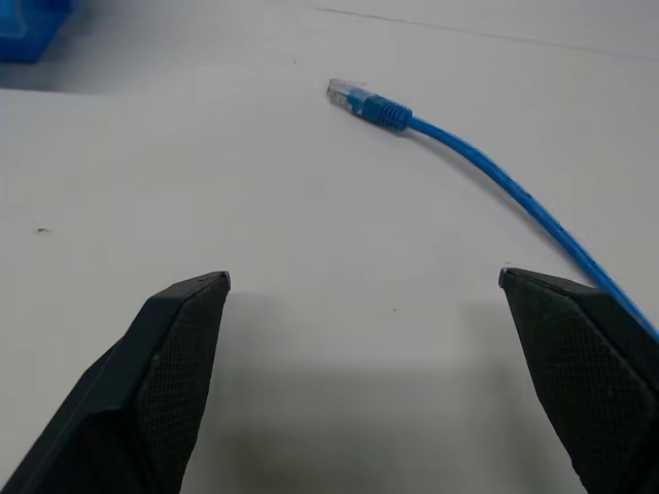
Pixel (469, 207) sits 0.151 m from the camera.
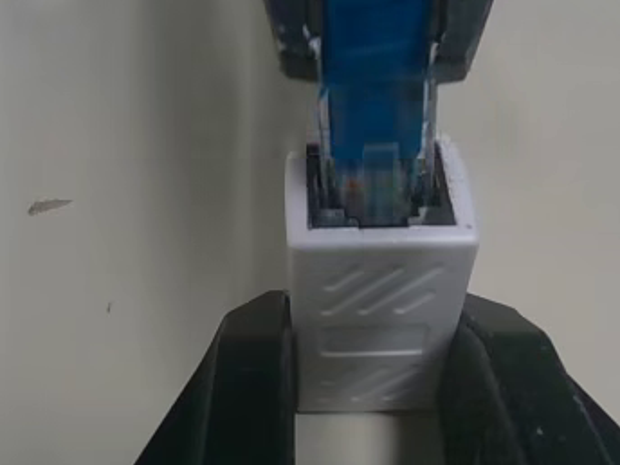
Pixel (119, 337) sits 0.104 m from the camera.
